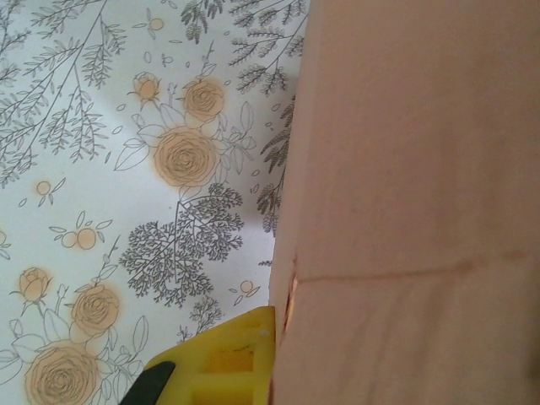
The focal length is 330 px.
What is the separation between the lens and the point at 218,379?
0.061 meters

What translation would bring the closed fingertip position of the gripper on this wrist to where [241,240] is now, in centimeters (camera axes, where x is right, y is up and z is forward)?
(-2.1, 1.1, 11.4)

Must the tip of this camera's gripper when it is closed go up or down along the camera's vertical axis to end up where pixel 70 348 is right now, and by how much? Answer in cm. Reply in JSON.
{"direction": "down", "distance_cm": 5.0}

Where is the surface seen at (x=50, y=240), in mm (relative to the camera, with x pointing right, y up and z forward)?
(-136, -23, 198)

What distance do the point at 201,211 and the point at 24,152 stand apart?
0.118m

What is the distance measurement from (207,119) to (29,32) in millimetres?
133

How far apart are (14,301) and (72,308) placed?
34 millimetres

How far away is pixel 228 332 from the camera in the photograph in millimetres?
77

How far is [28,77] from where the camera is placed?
0.701ft

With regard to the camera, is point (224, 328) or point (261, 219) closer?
point (224, 328)

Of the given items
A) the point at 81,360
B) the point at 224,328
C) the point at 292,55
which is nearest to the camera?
the point at 224,328

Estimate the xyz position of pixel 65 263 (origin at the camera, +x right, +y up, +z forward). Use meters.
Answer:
(-0.125, -0.037, 0.197)

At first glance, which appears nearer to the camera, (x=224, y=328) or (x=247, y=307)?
(x=224, y=328)

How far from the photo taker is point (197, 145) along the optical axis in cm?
21.5

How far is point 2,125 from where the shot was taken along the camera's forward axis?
207 mm

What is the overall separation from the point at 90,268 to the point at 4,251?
5.2 centimetres

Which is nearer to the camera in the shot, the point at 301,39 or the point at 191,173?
the point at 191,173

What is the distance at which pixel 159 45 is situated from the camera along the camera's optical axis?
22.4cm

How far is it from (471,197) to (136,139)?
19.7cm

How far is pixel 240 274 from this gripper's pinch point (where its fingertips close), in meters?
0.113

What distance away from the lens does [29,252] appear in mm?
196

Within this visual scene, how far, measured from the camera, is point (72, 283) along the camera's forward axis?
0.195m

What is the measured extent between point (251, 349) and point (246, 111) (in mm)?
177

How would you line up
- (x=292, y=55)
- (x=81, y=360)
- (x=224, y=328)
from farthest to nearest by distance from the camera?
1. (x=292, y=55)
2. (x=81, y=360)
3. (x=224, y=328)

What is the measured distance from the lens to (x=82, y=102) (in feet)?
0.701

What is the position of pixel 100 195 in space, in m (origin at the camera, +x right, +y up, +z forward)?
(-0.108, 0.005, 0.205)

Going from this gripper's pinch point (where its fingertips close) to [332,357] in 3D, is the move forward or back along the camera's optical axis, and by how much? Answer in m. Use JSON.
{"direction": "back", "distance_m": 0.030}
